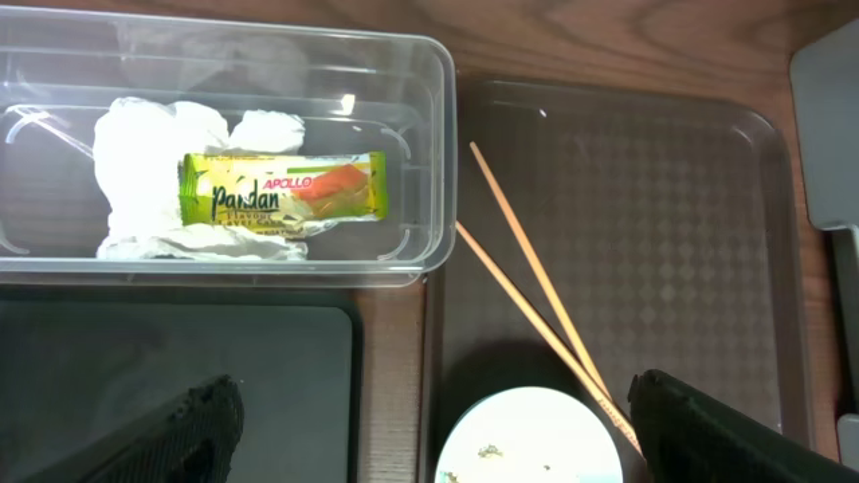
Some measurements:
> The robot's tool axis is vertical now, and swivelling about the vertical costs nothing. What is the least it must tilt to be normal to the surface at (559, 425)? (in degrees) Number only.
47
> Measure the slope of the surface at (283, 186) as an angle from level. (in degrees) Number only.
16
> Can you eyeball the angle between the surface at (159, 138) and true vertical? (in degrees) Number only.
78
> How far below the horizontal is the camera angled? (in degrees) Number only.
78
